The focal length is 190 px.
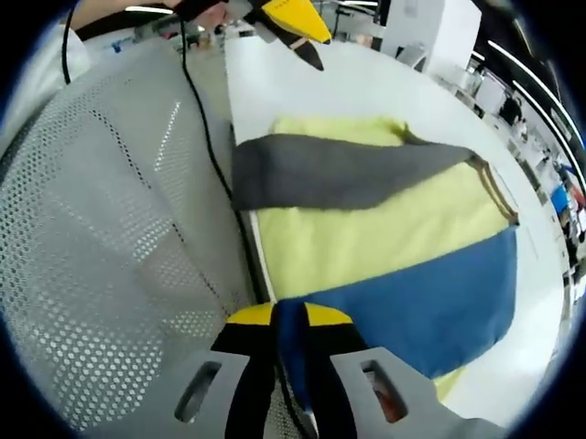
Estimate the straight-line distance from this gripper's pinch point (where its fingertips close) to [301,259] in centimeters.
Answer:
2.9

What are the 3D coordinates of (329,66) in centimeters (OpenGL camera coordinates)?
(11.6, 44.9, -42.8)

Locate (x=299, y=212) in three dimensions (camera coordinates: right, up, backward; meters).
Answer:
(0.008, 0.006, -0.156)

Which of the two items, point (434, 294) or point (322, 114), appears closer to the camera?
point (434, 294)

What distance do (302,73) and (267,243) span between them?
422 millimetres

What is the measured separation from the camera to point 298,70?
370 millimetres

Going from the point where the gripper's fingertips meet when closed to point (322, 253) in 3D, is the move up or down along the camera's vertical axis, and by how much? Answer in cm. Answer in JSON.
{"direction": "up", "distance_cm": 3.0}

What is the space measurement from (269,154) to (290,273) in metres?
0.112

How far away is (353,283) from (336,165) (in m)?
0.108

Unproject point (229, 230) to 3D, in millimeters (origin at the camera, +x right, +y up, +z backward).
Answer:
(-51, -9, -160)

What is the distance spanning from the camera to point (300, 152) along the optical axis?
18.1 cm

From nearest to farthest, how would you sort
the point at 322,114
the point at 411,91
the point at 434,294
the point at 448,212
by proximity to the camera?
1. the point at 434,294
2. the point at 448,212
3. the point at 322,114
4. the point at 411,91

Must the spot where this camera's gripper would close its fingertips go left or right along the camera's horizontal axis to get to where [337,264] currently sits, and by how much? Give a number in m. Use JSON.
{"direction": "right", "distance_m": 0.024}

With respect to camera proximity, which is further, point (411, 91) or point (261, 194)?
point (411, 91)

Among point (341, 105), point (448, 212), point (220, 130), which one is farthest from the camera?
point (341, 105)

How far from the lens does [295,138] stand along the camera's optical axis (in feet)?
0.636

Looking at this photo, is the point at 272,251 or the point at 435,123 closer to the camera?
the point at 272,251

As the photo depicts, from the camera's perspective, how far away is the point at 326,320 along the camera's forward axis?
0.090m

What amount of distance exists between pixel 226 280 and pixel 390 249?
0.134 meters

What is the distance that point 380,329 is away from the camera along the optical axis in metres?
0.110

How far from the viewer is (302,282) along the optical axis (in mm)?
128

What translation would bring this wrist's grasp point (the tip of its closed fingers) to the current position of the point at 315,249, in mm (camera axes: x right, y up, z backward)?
(8, 34, -14)

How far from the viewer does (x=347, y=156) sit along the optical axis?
0.595ft

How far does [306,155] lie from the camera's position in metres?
0.179

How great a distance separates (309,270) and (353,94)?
349mm

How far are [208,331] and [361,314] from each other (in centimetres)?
11.2

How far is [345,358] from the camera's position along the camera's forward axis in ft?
0.182
